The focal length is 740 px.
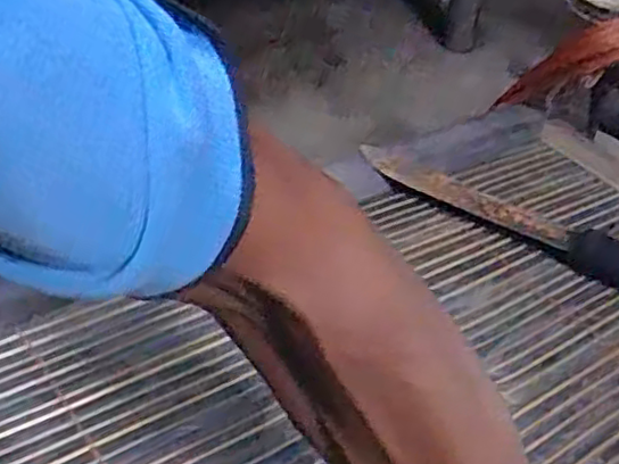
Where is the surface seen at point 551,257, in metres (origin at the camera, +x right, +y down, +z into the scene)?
(0.229, 0.025, 0.683)

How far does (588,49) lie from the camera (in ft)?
2.694

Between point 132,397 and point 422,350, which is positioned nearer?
point 422,350

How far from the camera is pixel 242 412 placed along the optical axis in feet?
1.729

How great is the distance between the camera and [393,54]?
5.845 feet

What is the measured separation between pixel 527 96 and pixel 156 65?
0.718 m

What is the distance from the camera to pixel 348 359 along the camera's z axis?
245mm

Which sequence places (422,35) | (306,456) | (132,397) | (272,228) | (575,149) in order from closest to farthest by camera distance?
(272,228)
(306,456)
(132,397)
(575,149)
(422,35)

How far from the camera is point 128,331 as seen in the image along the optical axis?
0.589 metres

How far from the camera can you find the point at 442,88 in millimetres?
1648

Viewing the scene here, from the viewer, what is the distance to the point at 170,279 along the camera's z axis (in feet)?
0.716

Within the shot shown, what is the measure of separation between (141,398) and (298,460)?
0.130 metres

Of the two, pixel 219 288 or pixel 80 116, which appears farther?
pixel 219 288

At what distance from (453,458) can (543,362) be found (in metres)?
0.348

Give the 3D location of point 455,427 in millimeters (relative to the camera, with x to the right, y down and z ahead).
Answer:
(52, 70, 254)

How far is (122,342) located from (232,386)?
0.101 meters

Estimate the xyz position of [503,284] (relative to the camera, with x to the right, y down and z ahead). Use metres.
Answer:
(0.175, 0.048, 0.652)

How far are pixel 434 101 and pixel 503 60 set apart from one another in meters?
0.176

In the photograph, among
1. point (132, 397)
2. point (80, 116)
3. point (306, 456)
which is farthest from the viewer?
point (132, 397)

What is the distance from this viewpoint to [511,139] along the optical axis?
2.727 ft

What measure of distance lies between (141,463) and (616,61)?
2.121 ft

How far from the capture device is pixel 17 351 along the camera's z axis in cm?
56.5

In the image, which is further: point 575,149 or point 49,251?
point 575,149
